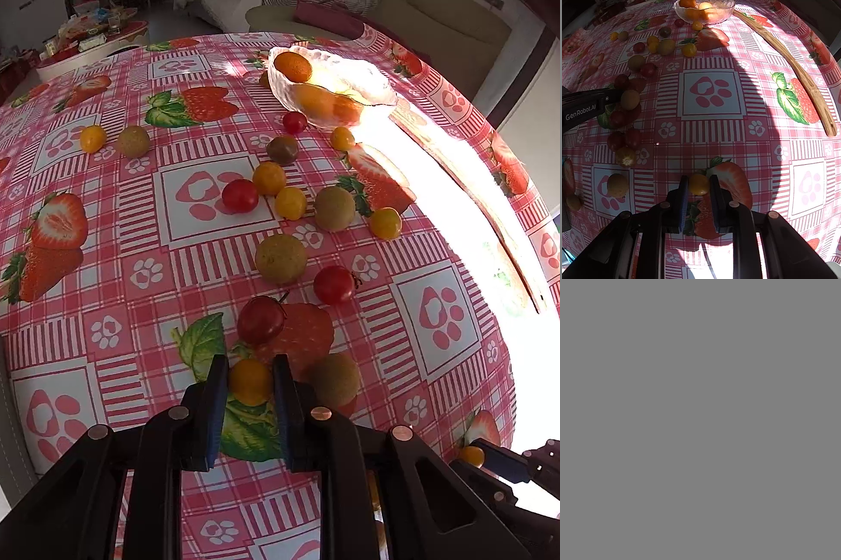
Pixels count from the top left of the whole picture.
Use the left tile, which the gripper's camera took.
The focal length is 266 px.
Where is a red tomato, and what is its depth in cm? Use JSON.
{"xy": [261, 319], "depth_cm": 12.2}
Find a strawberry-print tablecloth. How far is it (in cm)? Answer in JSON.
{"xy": [205, 241], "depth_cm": 15.1}
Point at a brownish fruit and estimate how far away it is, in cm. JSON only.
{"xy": [335, 380], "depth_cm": 11.3}
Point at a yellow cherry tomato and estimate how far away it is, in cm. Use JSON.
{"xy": [250, 380], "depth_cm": 11.2}
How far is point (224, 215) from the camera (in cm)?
15.8
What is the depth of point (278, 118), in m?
0.199
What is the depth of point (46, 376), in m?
0.116
